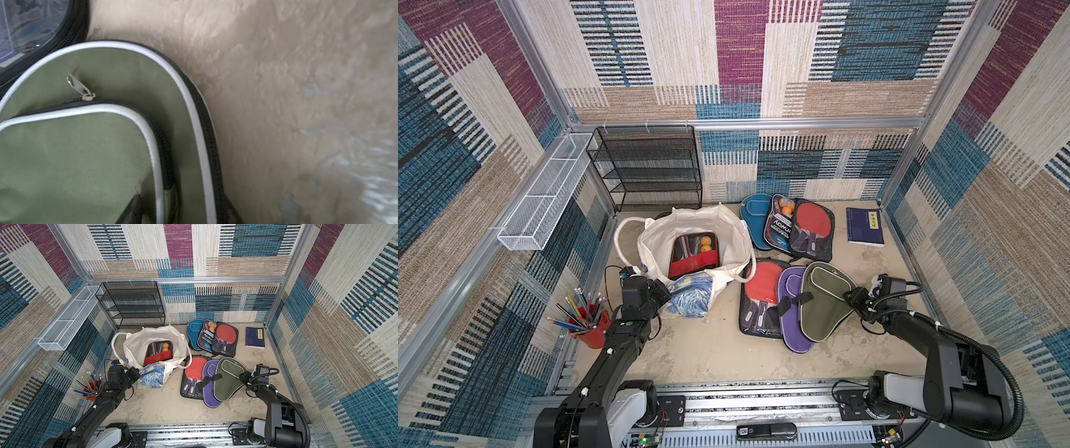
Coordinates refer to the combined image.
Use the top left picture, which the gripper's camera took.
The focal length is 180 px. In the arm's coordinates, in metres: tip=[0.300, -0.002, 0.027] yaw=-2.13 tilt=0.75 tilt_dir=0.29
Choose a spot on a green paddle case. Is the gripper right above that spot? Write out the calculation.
Green paddle case: pixel (71, 163)
Spot straight below the gripper: (180, 208)
Gap right in the picture ≈ -0.058 m
Gap up in the picture ≈ 0.019 m
Picture right, in the arm's axes = (cos(yaw), sin(yaw)) = (cos(-2.13), sin(-2.13)) = (-0.531, -0.848)
Picture up, in the arm's axes = (-sin(yaw), cos(yaw)) = (0.848, -0.531)
Move = gap right × picture right + gap up × picture up = -0.058 × (-0.531, -0.848) + 0.019 × (0.848, -0.531) = (0.047, 0.039) m
New position = tip + move = (0.300, -0.002) + (0.047, 0.039) = (0.347, 0.037) m
Distance to move = √(0.047² + 0.039²) = 0.061 m
Lined up (within 0.02 m)? 0.061 ≥ 0.02, so no
